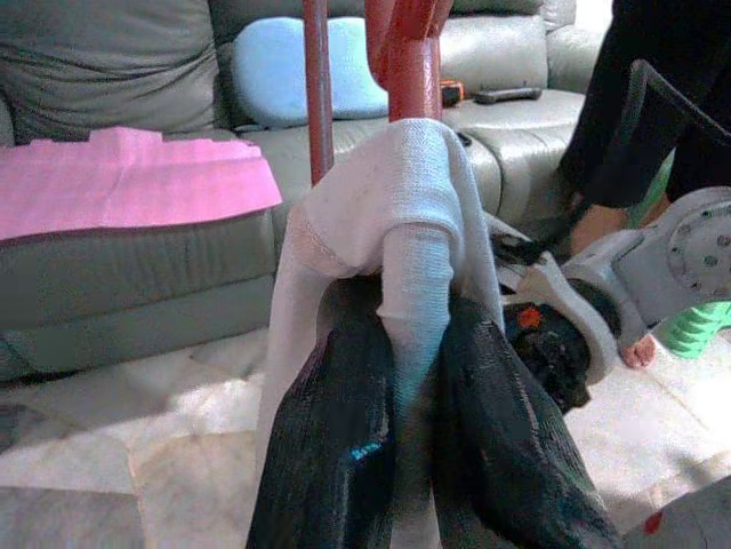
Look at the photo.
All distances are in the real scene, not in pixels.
Operator: I'm wondering how far pixel <447, 240> is from pixel <697, 220>.
Robot: approx. 23.5 cm
Operator: How far off is pixel <401, 55> from whoever took this picture?
Robot: approx. 13.9 cm
Operator: For this image, determine the depth of pixel <626, 383>.
Robot: approx. 111.6 cm
Operator: Which one is closer to the lens, pixel <18, 421> or pixel <562, 313>, in this image?
Robot: pixel <562, 313>
Operator: Tell me how far into the scene pixel <697, 220> sits, measured from the camera.
Robot: approx. 24.2 cm
